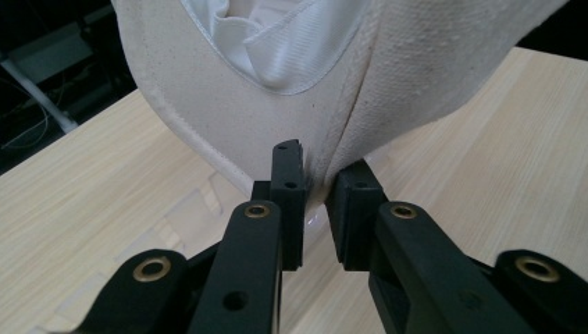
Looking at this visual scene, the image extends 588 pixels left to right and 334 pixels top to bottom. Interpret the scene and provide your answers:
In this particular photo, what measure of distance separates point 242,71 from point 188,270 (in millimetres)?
122

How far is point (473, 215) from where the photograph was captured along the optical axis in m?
0.239

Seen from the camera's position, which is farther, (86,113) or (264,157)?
(86,113)

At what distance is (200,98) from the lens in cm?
17.4

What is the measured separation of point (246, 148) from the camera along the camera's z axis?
17.0 centimetres

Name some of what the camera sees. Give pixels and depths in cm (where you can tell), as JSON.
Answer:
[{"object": "bag", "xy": [416, 77], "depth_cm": 7.4}, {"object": "clear tray", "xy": [186, 223]}]

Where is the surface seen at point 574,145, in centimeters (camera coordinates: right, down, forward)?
(24.8, -1.9, 26.5)

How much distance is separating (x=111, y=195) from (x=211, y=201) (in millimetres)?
150

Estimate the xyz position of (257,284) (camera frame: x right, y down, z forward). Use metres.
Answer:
(-0.006, 0.021, 0.053)

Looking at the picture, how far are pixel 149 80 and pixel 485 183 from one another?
0.268m

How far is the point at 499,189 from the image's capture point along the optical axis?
249mm

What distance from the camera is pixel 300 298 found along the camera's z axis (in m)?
0.219

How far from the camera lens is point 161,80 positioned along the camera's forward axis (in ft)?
0.574

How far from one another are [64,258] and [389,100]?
0.316 metres

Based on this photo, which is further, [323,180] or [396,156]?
[396,156]

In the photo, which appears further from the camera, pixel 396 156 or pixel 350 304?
pixel 396 156

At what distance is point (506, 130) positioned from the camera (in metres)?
0.287

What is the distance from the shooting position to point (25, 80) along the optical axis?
3.965 feet
